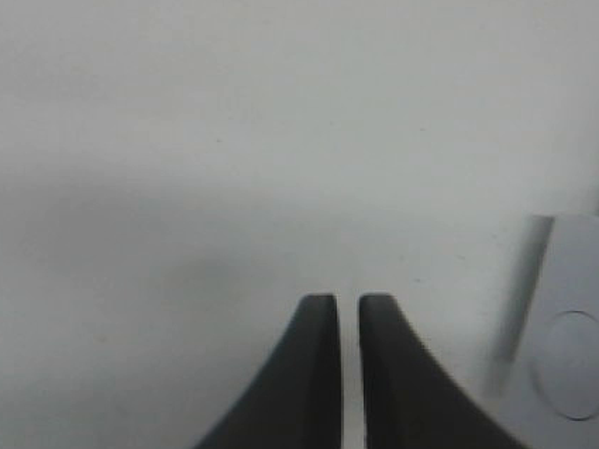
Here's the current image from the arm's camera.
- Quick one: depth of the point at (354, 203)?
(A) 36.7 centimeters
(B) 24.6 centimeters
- B
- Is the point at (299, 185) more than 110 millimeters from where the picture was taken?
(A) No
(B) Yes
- B
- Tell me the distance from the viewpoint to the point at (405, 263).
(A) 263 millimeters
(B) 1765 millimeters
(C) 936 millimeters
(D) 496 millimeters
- A
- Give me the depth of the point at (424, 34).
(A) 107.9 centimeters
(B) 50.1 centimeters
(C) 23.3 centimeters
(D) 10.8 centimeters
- C
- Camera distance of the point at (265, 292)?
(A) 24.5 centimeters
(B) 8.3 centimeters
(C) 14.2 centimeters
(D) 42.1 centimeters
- A
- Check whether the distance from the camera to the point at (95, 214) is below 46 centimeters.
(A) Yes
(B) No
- A
